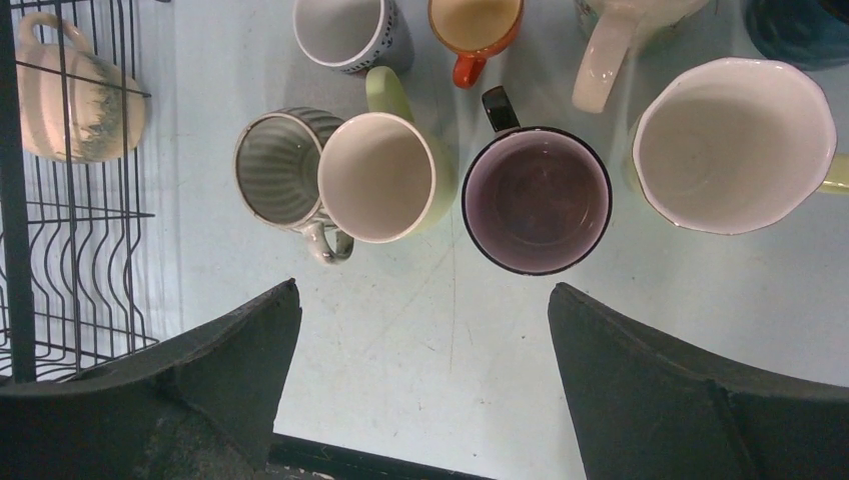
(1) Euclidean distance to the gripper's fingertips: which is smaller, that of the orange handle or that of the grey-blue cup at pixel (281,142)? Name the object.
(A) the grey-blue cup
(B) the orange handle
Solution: B
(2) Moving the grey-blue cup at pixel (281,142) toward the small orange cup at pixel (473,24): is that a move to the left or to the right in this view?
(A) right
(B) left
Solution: A
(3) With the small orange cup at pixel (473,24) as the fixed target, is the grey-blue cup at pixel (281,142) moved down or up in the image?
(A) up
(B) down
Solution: A
